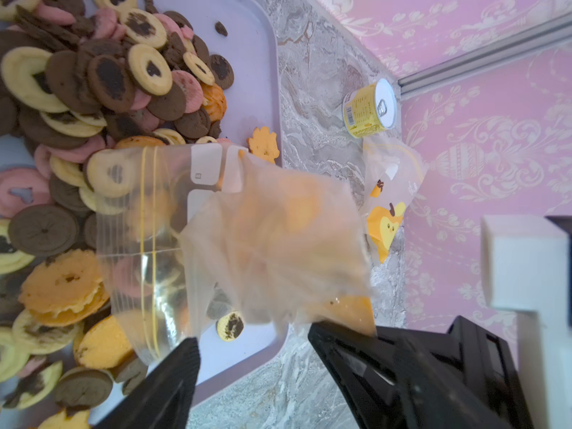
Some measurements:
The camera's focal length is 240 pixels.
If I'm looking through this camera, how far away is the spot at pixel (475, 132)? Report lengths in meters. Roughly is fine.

Approx. 0.52 m.

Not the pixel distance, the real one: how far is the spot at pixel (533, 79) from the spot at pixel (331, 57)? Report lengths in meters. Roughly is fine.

Approx. 0.43 m.

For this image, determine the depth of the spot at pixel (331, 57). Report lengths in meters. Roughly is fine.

Approx. 0.39 m.

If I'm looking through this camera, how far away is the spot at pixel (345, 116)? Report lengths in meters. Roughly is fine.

Approx. 0.40 m.

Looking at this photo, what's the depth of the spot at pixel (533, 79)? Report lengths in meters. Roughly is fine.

Approx. 0.45 m.

